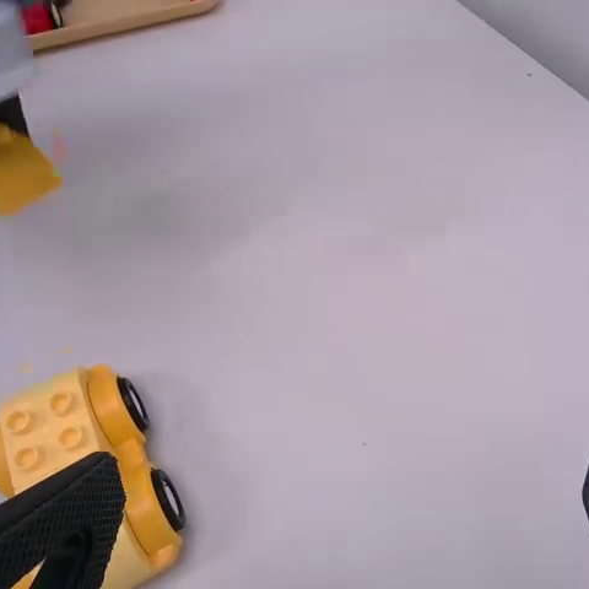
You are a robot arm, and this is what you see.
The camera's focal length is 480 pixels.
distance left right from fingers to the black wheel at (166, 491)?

Left: 7.6 cm.

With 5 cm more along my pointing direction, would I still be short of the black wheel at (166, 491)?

Yes.

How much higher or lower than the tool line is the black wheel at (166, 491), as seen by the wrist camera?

Down: 8.4 cm.

